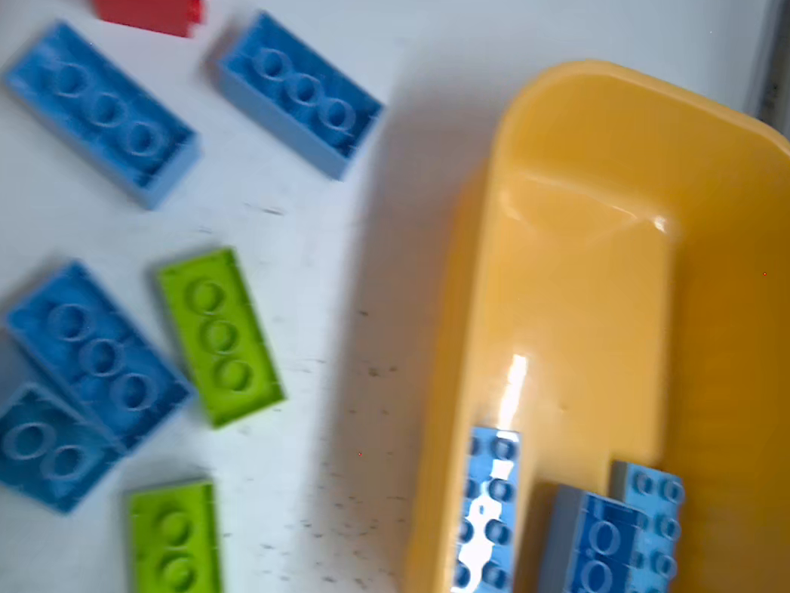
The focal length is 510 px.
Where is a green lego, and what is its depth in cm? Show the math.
Pixel: (177, 558)
Edges: (130, 577), (221, 571)
Size in the image = sqrt((221 - 130)^2 + (577 - 571)^2) = 91 px
True size: about 3.2 cm
Depth = focal length * true size / size in the image = 510 * 3.2 / 91 = 17.9 cm
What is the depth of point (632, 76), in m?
0.199
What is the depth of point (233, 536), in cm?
20.8
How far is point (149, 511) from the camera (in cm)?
19.3
